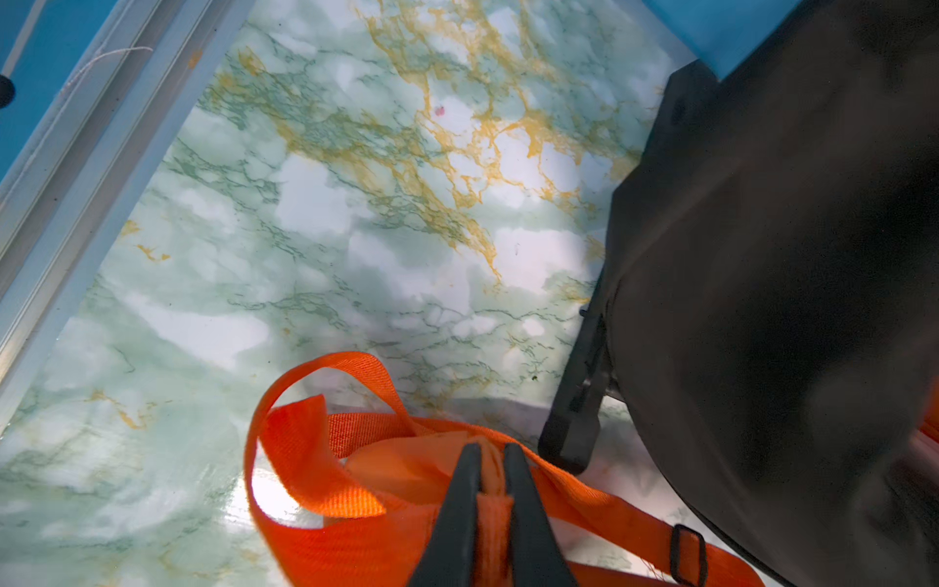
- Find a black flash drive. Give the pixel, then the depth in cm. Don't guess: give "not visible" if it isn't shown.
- not visible
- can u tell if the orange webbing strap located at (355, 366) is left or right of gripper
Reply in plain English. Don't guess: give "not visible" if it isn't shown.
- The answer is left.
